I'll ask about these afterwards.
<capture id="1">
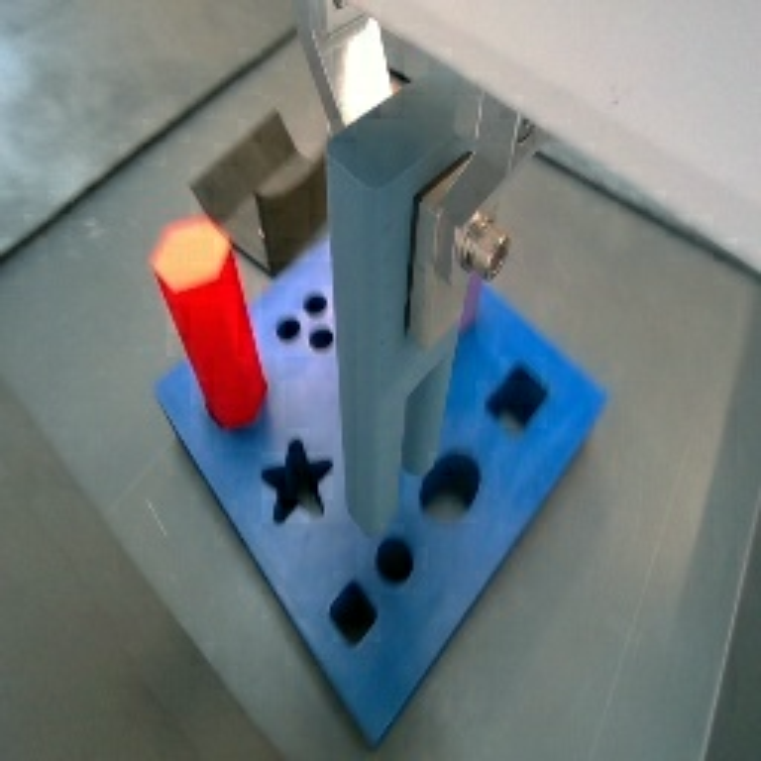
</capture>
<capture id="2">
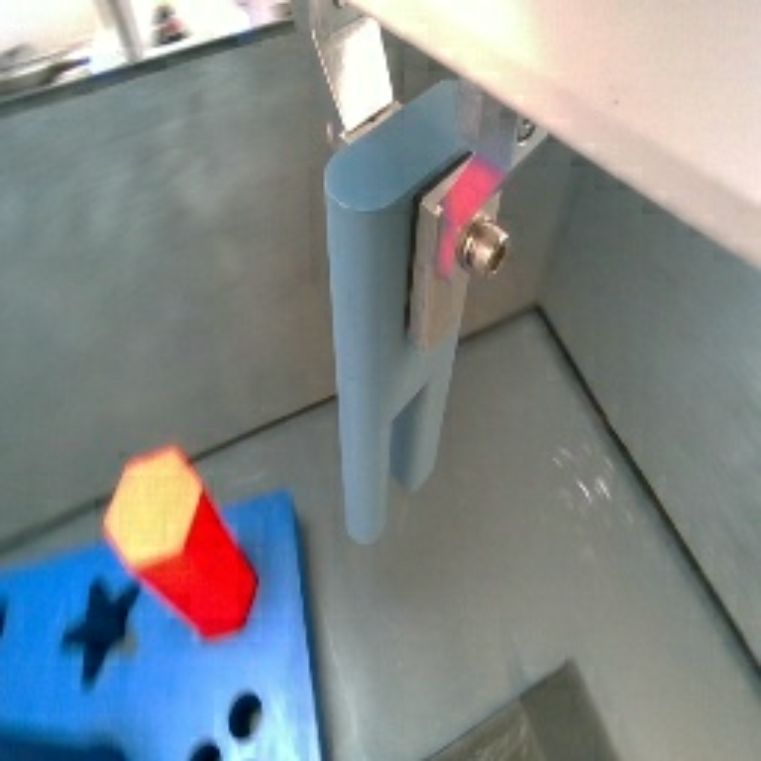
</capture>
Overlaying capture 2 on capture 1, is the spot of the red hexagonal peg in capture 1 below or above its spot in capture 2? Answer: Above
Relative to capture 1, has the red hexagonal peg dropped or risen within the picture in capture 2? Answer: Dropped
